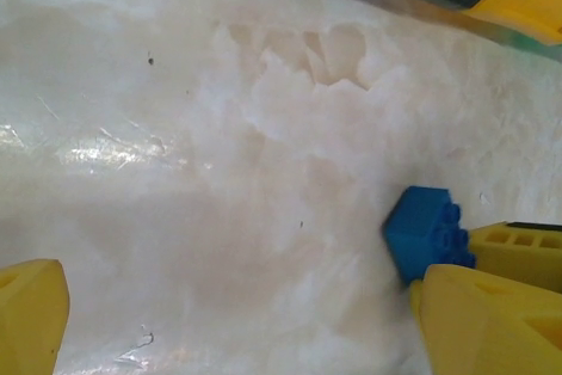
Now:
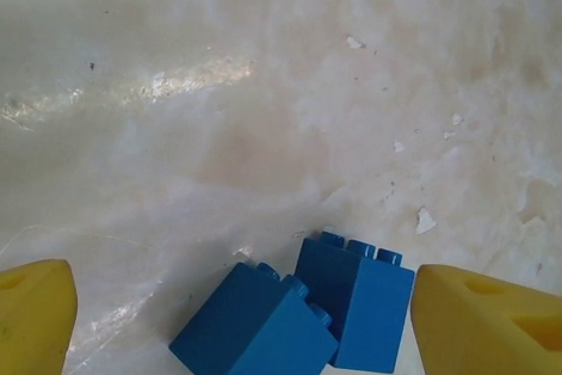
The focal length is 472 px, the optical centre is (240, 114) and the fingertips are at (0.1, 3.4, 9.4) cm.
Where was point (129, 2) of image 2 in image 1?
[333, 180]
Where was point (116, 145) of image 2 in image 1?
[298, 288]
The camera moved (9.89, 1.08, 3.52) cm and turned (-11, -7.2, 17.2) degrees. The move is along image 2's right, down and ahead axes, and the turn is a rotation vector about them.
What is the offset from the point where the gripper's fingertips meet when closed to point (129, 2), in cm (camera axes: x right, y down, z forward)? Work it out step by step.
In image 1: (333, 180)
Lens distortion: small
Corrected for the turn = (333, 180) rotated by (11, 7.2, -17.2) degrees = (398, 50)
Disparity in x = 398 - 129 = 269 px
Pixels from centre = 398 - 240 = 158 px
Depth = (focal length * move right - pixels from centre * move ahead) / disparity = (472 * 9.89 - 158 * 3.52) / 269 = (4668.08 - 556.16) / 269 = 4111.92 / 269 = 15.3 cm
Right of the camera = (x - centre x) * depth / focal length = (129 - 240) * 15.3 / 472 = -3.6 cm
Down from the camera = (y - centre y) * depth / focal length = (2 - 114) * 15.3 / 472 = -3.6 cm
From the fingertips = (right, down, depth) - fingertips = (-3.6, -3.6, 15.3) - (0.1, 3.4, 9.4) = (-3.7, -7.0, 5.9) cm
Between the fingers? no
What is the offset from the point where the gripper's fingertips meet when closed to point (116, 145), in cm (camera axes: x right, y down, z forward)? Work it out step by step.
In image 1: (298, 288)
Lens distortion: small
Corrected for the turn = (298, 288) rotated by (11, 7.2, -17.2) degrees = (390, 163)
Disparity in x = 390 - 116 = 274 px
Pixels from centre = 390 - 240 = 150 px
Depth = (focal length * move right - pixels from centre * move ahead) / disparity = (472 * 9.89 - 150 * 3.52) / 274 = (4668.08 - 528) / 274 = 4140.08 / 274 = 15.1 cm
Right of the camera = (x - centre x) * depth / focal length = (116 - 240) * 15.1 / 472 = -4.0 cm
Down from the camera = (y - centre y) * depth / focal length = (145 - 114) * 15.1 / 472 = 1.0 cm
From the fingertips = (right, down, depth) - fingertips = (-4.0, 1.0, 15.1) - (0.1, 3.4, 9.4) = (-4.1, -2.4, 5.7) cm
Between the fingers? no
